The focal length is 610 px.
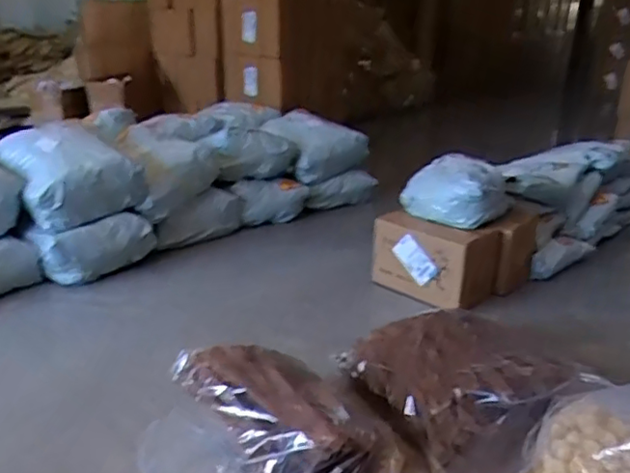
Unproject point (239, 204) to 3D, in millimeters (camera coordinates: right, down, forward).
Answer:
(-250, -107, 2032)

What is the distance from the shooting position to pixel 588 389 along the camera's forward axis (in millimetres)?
964

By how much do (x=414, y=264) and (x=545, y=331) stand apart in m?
0.390

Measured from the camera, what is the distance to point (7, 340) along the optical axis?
4.672 feet

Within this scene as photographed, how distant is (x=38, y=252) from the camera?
162.1 centimetres

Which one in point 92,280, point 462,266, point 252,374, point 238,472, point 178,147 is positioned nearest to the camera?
point 238,472

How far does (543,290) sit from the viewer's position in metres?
1.734

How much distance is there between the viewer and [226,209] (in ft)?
6.590

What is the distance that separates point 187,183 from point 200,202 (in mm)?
81

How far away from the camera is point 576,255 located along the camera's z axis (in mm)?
1812

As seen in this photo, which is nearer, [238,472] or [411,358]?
[238,472]

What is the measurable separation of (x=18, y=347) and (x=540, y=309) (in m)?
1.316

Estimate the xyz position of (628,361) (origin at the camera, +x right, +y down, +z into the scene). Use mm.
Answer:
(671, 268, 1325)

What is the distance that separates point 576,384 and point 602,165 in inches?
49.70

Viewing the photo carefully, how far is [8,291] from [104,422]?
65.9 cm

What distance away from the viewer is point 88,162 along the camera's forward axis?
1.631 m

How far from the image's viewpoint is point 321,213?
2218 millimetres

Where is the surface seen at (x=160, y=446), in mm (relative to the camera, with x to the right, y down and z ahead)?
(-265, 361, 1039)

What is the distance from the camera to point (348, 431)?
88.0cm

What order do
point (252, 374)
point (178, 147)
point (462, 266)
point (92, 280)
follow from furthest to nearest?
point (178, 147) > point (92, 280) > point (462, 266) > point (252, 374)

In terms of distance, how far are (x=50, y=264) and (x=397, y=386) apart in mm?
1017

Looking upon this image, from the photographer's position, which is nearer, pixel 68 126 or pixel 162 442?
pixel 162 442

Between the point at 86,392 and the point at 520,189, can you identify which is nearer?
the point at 86,392
